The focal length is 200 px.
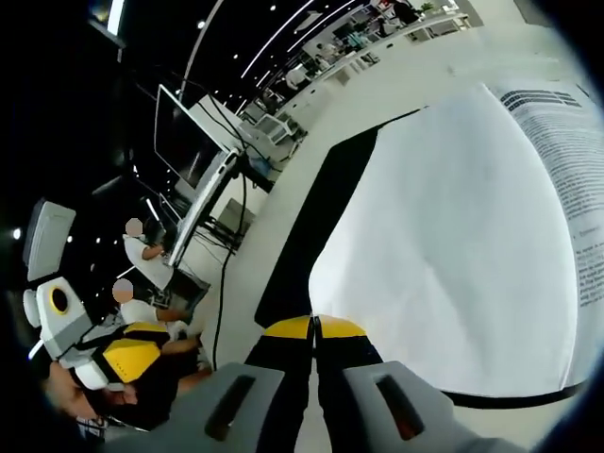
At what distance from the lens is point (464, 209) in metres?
0.107

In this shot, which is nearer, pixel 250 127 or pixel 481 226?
pixel 481 226

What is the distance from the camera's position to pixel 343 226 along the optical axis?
19.7cm

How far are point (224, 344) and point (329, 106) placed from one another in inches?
29.50

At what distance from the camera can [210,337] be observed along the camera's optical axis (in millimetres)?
287

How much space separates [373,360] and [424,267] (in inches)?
2.82

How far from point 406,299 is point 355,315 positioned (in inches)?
1.58

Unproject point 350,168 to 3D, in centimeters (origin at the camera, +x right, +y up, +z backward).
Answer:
(5.5, 8.5, -25.9)

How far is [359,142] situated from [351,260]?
0.207 metres

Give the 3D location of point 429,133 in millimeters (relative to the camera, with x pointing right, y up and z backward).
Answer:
(132, 108, -172)

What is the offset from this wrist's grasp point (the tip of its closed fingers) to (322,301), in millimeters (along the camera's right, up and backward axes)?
(6, 5, -29)

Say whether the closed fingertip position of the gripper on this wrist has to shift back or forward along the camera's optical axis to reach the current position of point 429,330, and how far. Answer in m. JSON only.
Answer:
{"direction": "back", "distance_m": 0.039}

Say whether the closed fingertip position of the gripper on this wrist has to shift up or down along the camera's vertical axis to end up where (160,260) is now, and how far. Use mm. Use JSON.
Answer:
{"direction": "down", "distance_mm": 238}

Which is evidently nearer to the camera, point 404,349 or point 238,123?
point 404,349

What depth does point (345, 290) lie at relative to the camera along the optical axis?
0.497 ft

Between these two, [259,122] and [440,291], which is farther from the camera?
[259,122]

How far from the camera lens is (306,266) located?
210 millimetres

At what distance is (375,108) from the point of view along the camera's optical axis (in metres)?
0.329

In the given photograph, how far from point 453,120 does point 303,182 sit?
10.52 inches

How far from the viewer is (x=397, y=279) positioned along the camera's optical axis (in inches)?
4.86

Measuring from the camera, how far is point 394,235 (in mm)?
147

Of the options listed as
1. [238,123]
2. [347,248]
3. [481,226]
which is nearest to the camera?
[481,226]

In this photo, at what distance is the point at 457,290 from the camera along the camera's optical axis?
87 mm

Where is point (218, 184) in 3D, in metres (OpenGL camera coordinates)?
(-0.178, 0.090, -0.351)

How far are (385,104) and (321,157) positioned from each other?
0.558 feet

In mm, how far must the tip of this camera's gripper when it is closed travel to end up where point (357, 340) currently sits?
49

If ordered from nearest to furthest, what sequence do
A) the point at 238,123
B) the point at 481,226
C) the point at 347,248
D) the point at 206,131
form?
1. the point at 481,226
2. the point at 347,248
3. the point at 206,131
4. the point at 238,123
